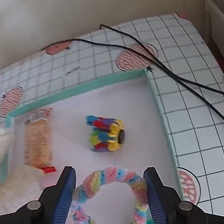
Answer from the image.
<question>Which one's further back, the surface at [91, 21] or the surface at [165, 18]?</question>
<answer>surface at [91, 21]</answer>
<question>Estimate the real-world distance between the surface at [184, 172] and the tan packet at [37, 145]. Report lengths in centimeters. Digits only.</question>
<answer>18.5</answer>
<question>Tell me the distance between the surface at [113, 139] and the surface at [91, 21]. Report lengths in centimeters. Digits only.</question>
<answer>32.6</answer>
